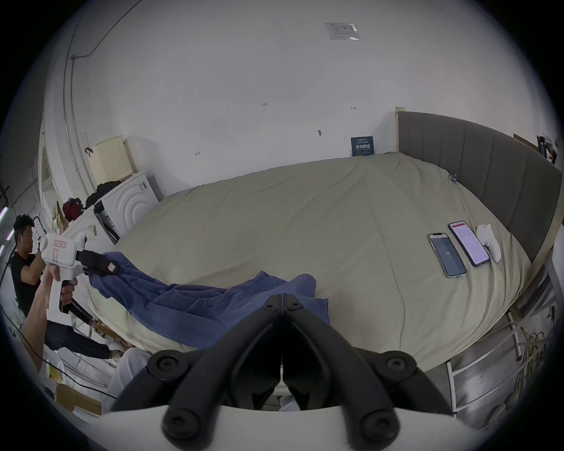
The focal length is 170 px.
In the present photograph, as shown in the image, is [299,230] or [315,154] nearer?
[299,230]

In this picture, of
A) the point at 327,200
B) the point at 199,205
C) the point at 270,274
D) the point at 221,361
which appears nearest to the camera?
the point at 221,361

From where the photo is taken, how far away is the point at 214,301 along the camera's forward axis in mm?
306

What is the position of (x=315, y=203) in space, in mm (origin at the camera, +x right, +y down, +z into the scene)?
(121, -81, 596)

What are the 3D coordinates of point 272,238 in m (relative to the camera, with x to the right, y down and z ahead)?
(-0.029, 0.038, 0.490)

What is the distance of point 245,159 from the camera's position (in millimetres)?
1224

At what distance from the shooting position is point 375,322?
0.24 metres

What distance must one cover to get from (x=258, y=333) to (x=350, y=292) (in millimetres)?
289

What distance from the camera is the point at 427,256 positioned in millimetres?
300

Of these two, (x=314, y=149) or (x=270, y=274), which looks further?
(x=314, y=149)

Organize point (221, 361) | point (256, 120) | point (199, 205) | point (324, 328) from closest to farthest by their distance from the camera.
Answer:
1. point (221, 361)
2. point (324, 328)
3. point (199, 205)
4. point (256, 120)

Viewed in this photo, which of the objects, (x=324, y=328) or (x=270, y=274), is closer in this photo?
(x=324, y=328)

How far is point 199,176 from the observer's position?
4.375 ft

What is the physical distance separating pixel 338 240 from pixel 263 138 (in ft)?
3.34

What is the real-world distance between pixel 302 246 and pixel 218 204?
1.788 ft

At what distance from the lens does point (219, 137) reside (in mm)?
1129

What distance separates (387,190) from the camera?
55.4 centimetres

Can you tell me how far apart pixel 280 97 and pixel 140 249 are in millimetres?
1261

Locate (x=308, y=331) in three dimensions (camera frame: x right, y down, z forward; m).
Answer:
(0.012, 0.049, 0.068)

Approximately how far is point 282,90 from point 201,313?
4.201 ft

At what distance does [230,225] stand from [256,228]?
0.12 meters

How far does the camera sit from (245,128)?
1085mm

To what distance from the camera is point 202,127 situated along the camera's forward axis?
1.08m
